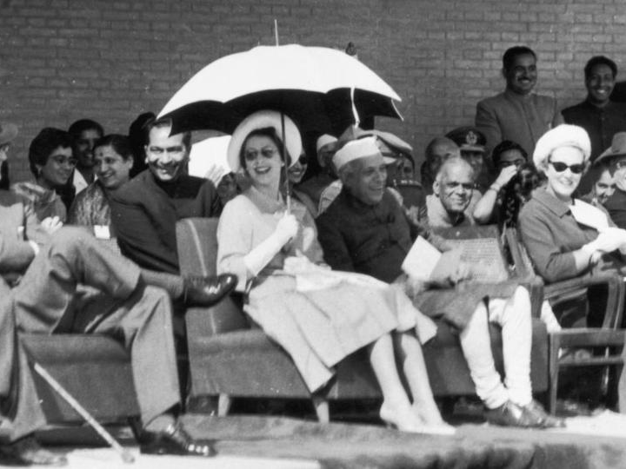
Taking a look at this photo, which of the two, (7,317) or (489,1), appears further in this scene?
(489,1)

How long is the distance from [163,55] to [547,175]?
6380 mm

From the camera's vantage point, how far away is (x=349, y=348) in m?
11.9

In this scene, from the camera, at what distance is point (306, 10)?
68.1ft

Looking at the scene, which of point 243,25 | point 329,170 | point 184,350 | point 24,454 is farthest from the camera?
point 243,25

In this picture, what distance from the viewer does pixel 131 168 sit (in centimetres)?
1647

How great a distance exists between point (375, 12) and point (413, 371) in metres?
8.99

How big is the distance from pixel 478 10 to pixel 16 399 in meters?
11.4

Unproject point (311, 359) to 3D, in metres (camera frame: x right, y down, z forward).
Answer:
(-0.01, 0.50, 11.94)

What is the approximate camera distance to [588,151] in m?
14.3

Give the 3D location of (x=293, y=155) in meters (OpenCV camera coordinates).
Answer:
(-0.09, -0.34, 13.04)

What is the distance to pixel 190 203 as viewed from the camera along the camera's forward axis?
13435mm

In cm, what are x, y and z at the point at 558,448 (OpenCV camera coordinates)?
(93, 81, 1130)

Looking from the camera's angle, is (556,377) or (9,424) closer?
(9,424)

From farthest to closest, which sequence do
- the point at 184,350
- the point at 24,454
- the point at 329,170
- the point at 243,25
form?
the point at 243,25
the point at 329,170
the point at 184,350
the point at 24,454

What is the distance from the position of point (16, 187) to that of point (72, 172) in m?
1.67

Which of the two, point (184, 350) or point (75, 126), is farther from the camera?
point (75, 126)

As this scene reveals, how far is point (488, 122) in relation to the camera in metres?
19.4

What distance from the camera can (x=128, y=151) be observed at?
600 inches

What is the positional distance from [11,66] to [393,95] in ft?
23.6

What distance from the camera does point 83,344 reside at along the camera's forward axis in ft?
36.5

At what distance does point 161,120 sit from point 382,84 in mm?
1020

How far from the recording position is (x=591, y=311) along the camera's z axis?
1409 cm
